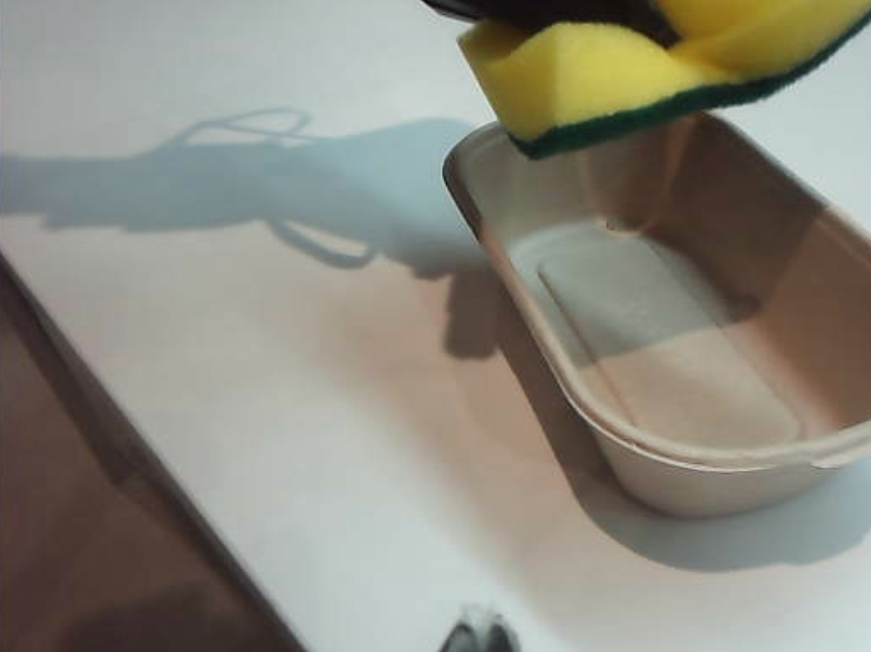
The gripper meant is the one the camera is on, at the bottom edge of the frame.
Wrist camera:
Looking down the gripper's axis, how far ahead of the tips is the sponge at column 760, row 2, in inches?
6.2 in in the pointing direction.

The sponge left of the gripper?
Nope

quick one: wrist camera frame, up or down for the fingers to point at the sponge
Up from the camera's view.

